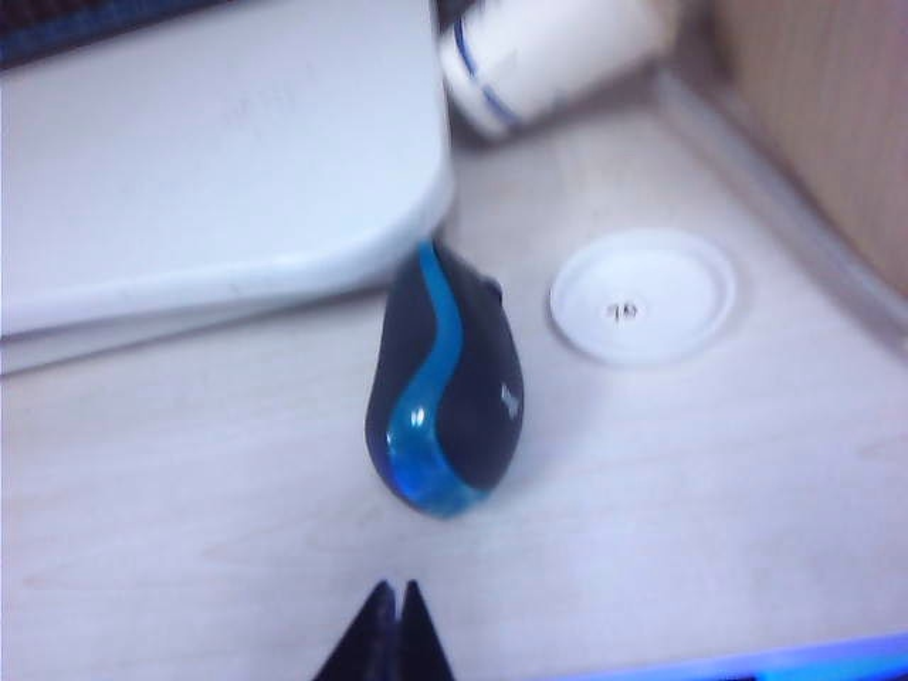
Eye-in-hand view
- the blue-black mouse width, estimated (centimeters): 5
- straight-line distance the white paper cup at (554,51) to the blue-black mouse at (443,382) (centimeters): 18
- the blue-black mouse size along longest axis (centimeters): 8
